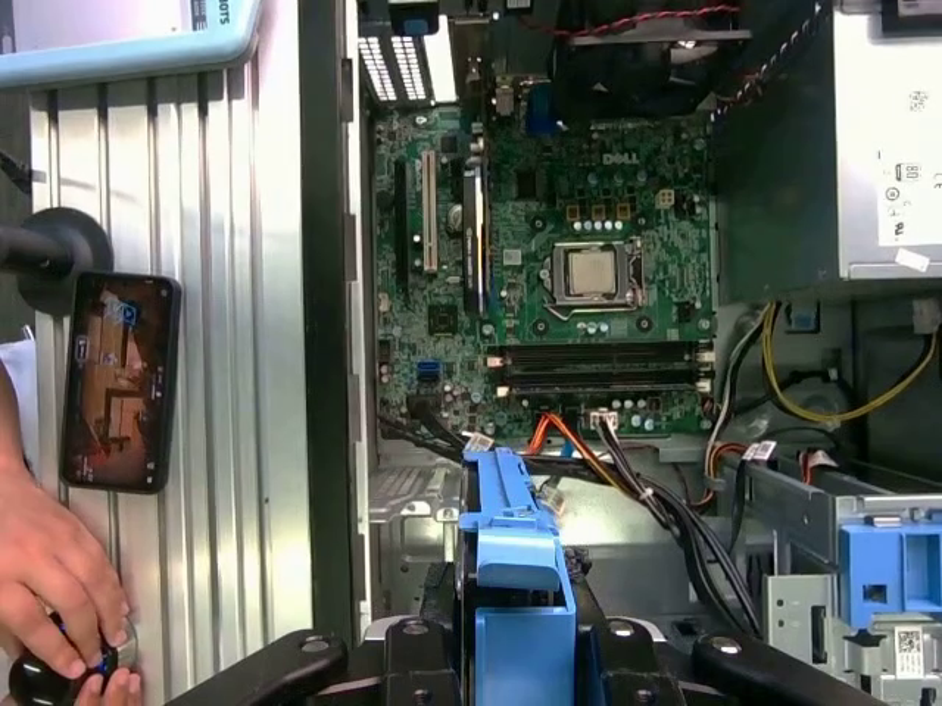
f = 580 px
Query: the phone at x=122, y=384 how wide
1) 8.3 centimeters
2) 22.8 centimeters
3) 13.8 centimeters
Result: 1) 8.3 centimeters
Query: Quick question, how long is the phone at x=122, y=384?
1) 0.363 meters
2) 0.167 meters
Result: 2) 0.167 meters
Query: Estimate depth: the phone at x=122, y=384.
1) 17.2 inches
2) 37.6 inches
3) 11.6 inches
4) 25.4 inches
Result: 1) 17.2 inches
